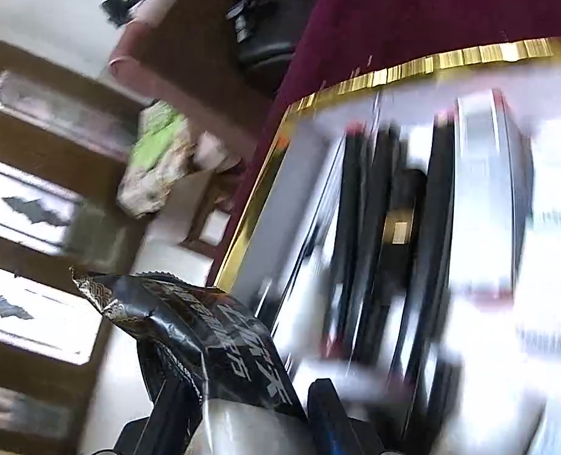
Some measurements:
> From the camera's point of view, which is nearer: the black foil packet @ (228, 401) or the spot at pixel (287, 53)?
black foil packet @ (228, 401)
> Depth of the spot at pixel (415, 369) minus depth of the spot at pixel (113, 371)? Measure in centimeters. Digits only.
-227.1
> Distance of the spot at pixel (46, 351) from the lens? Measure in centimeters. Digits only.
237.6
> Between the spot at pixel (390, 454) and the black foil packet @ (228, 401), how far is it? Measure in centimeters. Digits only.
4.6
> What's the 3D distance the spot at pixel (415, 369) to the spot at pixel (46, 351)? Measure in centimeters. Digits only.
301.8
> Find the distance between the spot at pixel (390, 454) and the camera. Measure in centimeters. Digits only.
7.7
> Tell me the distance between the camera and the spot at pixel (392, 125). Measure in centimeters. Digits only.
21.1
